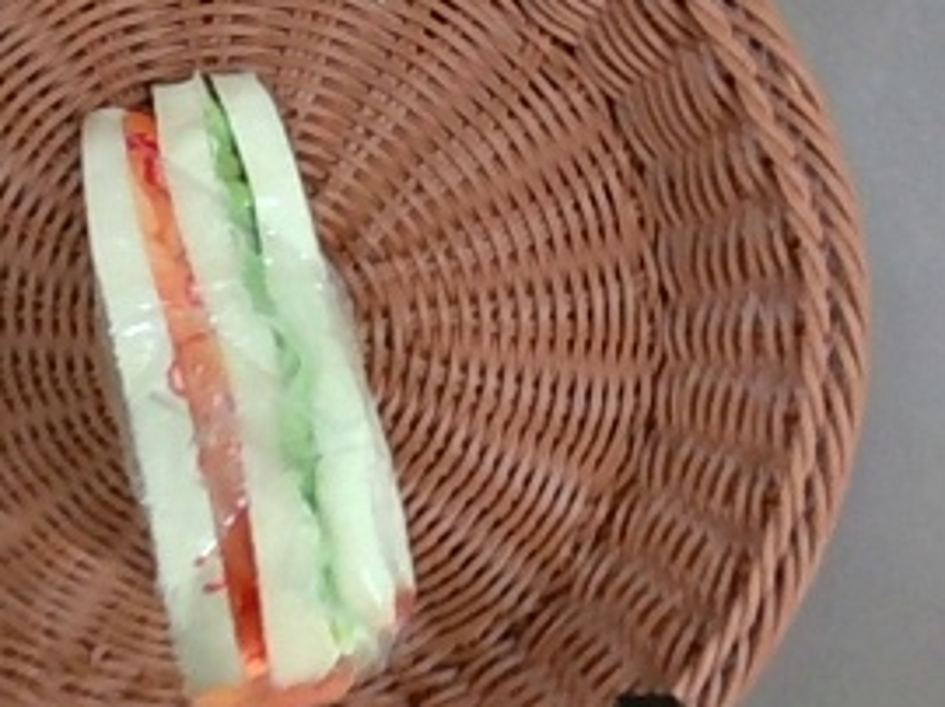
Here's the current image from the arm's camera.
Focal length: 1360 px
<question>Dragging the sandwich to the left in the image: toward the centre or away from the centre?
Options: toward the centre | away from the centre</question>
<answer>away from the centre</answer>
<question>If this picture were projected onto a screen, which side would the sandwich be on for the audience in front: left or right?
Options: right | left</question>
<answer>left</answer>
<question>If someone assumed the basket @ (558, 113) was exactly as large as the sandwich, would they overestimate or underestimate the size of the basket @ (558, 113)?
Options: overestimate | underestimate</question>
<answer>underestimate</answer>
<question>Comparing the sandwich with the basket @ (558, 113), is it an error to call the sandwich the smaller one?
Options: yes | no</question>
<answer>no</answer>
